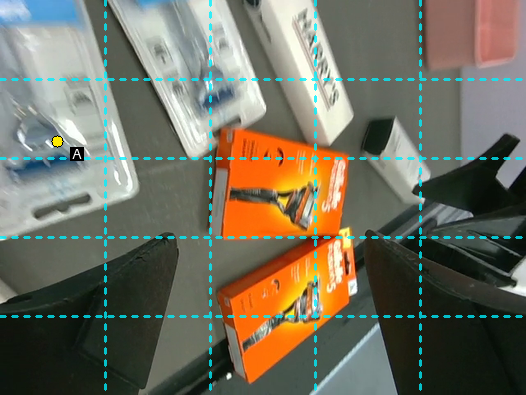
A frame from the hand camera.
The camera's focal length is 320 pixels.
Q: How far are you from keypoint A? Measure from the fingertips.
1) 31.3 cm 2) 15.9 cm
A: 2
